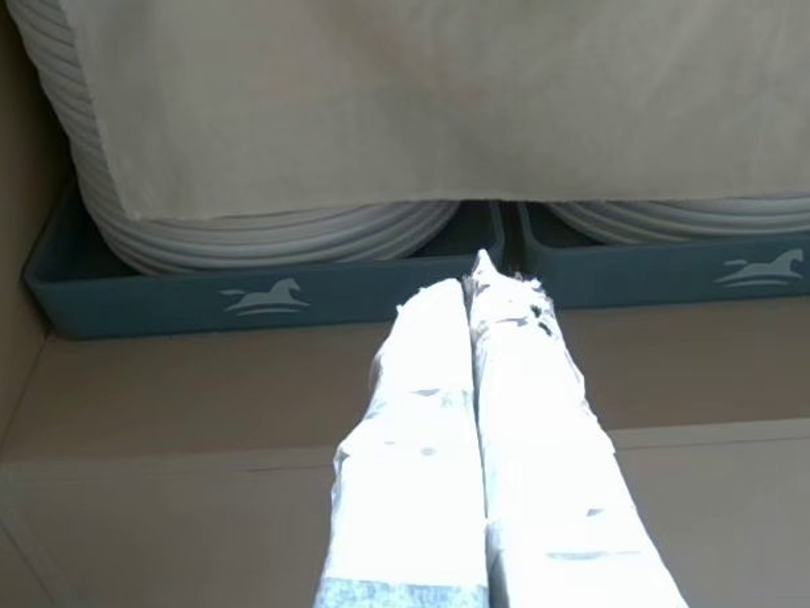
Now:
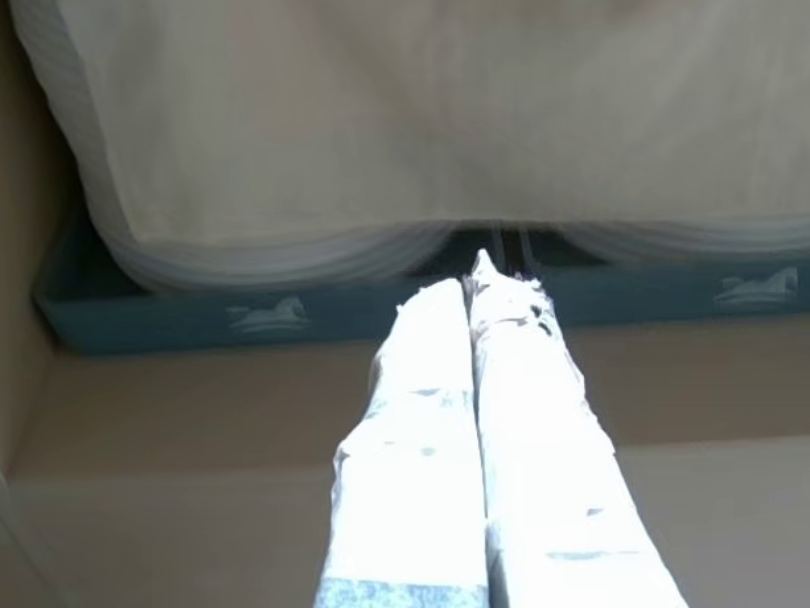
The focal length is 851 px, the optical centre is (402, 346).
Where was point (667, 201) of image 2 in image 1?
[670, 177]
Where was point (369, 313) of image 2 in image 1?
[367, 297]
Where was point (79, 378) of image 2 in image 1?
[71, 362]
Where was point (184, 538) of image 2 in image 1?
[176, 524]
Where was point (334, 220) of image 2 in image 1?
[331, 197]
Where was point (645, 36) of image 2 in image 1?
[647, 2]
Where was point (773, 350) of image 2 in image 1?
[778, 332]
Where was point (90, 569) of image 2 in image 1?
[80, 556]
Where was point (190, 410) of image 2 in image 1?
[183, 392]
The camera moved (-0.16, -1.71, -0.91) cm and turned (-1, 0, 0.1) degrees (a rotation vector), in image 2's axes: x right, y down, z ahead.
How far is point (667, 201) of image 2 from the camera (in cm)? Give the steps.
Same point in image 1: (670, 177)
Lens distortion: small
Without the rotation = (670, 177) rotated by (1, 0, -0.1) degrees = (671, 161)
Shift in y = 161 - 201 = -40 px
Pixels from centre = 161 - 346 = -185 px
Depth = (focal length × move down - pixels from centre × move ahead) / shift = (851 × (-1.71) - (-185) × (-0.91)) / (-40) = (-1455.21 - 168.35) / (-40) = -1623.56 / (-40) = 40.6 cm
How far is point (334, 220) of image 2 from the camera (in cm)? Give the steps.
Same point in image 1: (331, 197)
Lens distortion: small
Without the rotation = (331, 197) rotated by (1, 0, -0.1) degrees = (330, 182)
Shift in y = 182 - 220 = -38 px
Pixels from centre = 182 - 346 = -164 px
Depth = (focal length × move down - pixels from centre × move ahead) / shift = (851 × (-1.71) - (-164) × (-0.91)) / (-38) = (-1455.21 - 149.24) / (-38) = -1604.45 / (-38) = 42.2 cm
